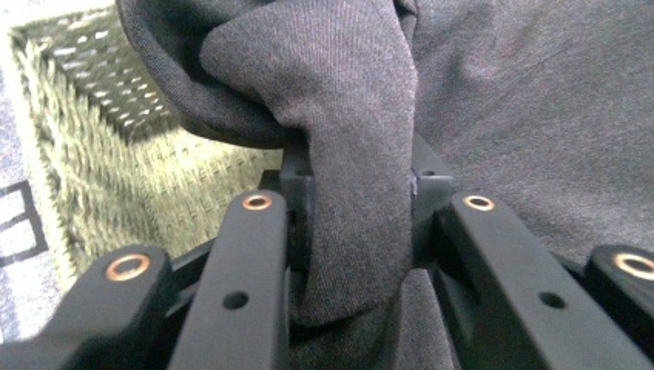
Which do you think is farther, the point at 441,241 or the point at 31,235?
the point at 31,235

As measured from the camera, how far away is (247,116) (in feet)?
0.330

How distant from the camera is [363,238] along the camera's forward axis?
8.3 cm

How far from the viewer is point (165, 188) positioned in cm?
24.6

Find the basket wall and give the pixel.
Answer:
[101, 168]

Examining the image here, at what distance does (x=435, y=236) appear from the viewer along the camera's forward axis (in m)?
0.086

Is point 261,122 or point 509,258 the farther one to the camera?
point 261,122

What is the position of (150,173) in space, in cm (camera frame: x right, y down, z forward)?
(-13.1, -0.9, 24.8)

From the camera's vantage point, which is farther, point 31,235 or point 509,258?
point 31,235

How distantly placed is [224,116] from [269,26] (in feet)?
0.098

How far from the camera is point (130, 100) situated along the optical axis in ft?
0.744

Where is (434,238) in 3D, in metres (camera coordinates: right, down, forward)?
(0.028, 0.014, 0.087)

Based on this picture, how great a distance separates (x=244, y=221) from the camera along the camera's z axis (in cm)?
7.3

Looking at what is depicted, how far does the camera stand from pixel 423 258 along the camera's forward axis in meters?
0.089

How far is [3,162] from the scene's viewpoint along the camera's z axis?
238 millimetres

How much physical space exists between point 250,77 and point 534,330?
80mm

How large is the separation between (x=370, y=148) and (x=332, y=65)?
0.075ft

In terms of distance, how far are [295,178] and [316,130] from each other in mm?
13

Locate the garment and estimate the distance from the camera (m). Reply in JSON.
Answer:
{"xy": [352, 178], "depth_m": 0.083}
